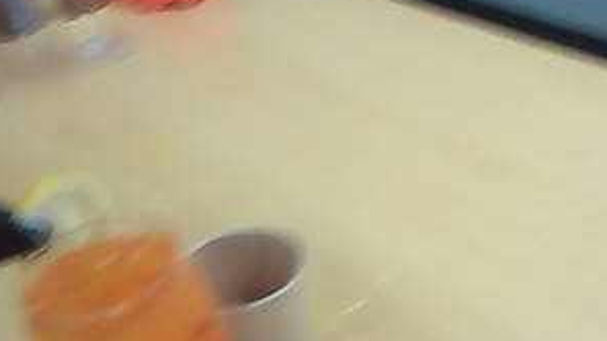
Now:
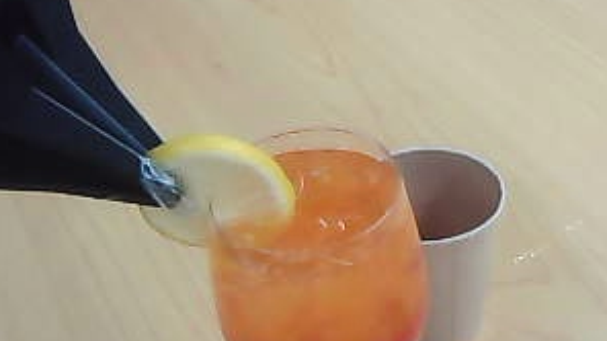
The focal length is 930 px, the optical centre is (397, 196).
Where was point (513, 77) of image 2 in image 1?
[316, 164]
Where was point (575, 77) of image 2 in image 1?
[369, 155]
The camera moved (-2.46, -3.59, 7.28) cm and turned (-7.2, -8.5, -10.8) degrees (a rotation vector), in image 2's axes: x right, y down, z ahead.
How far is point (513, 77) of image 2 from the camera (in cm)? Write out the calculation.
Match in image 1: (316, 164)
Lens distortion: small
Corrected for the turn = (316, 164) rotated by (7.2, 8.5, 10.8) degrees = (472, 45)
Parallax in x = 472 - 513 = -41 px
Pixels from centre = 472 - 397 = 75 px
Depth = (focal length * move right - pixels from centre * move ahead) / parallax = (930 * (-2.46) - 75 * 7.28) / (-41) = (-2287.8 - 546) / (-41) = -2833.8 / (-41) = 69.1 cm
